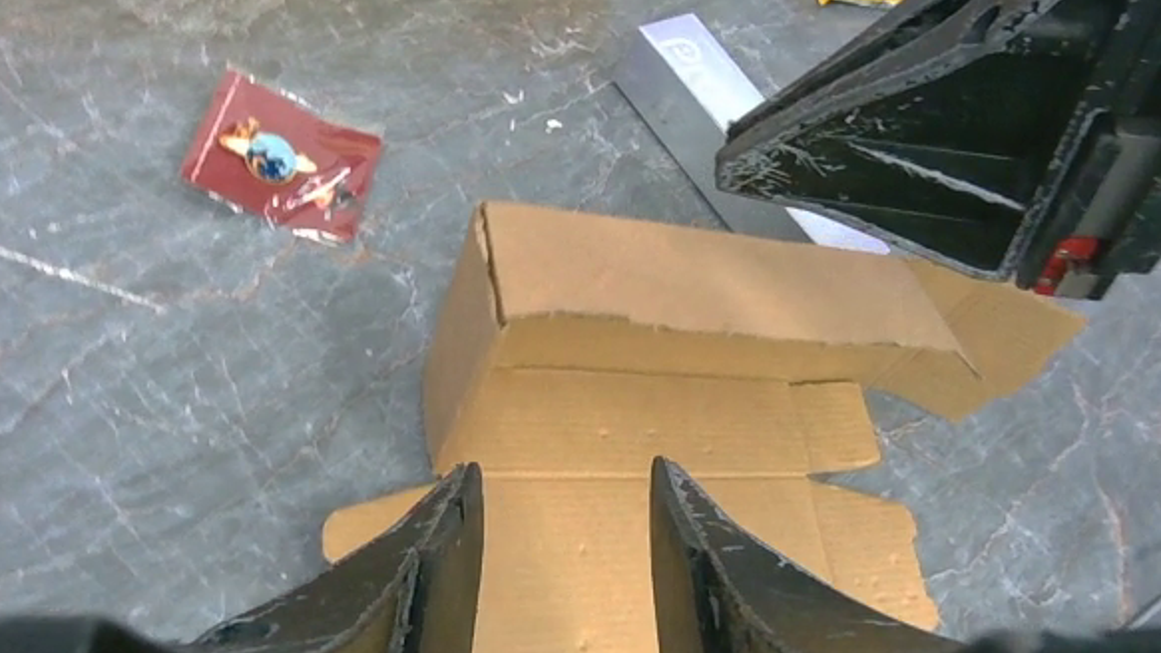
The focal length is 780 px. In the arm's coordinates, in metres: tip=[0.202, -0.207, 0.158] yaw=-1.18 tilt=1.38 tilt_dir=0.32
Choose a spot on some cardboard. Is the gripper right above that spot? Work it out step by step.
Cardboard: pixel (570, 297)
Going straight down, the gripper lands at: (423, 632)
Offset right in the image ≈ 0.020 m
Offset up in the image ≈ 0.083 m
Image right, in the arm's axes = (cos(yaw), sin(yaw)) = (cos(-1.18), sin(-1.18)) = (0.381, -0.925)
Image up, in the arm's axes = (-sin(yaw), cos(yaw)) = (0.925, 0.381)
Move = offset right × image right + offset up × image up = 0.020 × (0.381, -0.925) + 0.083 × (0.925, 0.381) = (0.084, 0.013) m
Goal = tip + move = (0.202, -0.207) + (0.084, 0.013) = (0.286, -0.194) m
Length of the move = √(0.084² + 0.013²) = 0.085 m
Lined up (within 0.02 m)? 0.085 ≥ 0.02, so no
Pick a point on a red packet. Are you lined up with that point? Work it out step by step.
Red packet: pixel (291, 168)
Going straight down, the gripper lands at: (423, 632)
Offset right in the image ≈ -0.074 m
Offset up in the image ≈ 0.184 m
Image right, in the arm's axes = (cos(yaw), sin(yaw)) = (cos(-1.18), sin(-1.18)) = (0.381, -0.925)
Image up, in the arm's axes = (-sin(yaw), cos(yaw)) = (0.925, 0.381)
Move = offset right × image right + offset up × image up = -0.074 × (0.381, -0.925) + 0.184 × (0.925, 0.381) = (0.142, 0.139) m
Goal = tip + move = (0.202, -0.207) + (0.142, 0.139) = (0.344, -0.068) m
Length of the move = √(0.142² + 0.139²) = 0.199 m
Lined up (within 0.02 m)? 0.199 ≥ 0.02, so no
